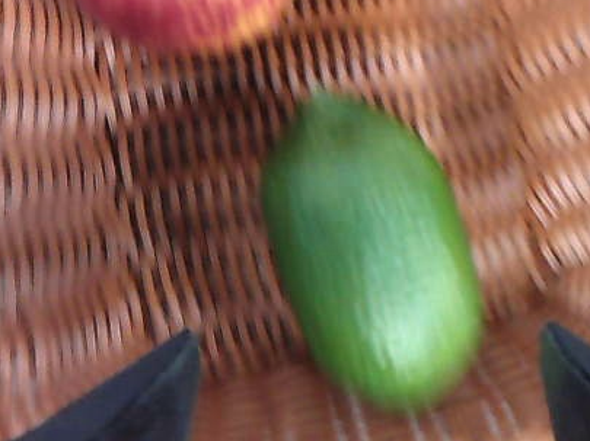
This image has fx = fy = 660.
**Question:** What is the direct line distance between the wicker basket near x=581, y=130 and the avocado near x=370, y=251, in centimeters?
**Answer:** 7.8 cm

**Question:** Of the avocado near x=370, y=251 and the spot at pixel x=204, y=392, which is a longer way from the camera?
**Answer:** The spot at pixel x=204, y=392

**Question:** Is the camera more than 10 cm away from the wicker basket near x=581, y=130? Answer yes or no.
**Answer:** Yes

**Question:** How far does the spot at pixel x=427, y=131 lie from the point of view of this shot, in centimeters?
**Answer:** 21.5 cm

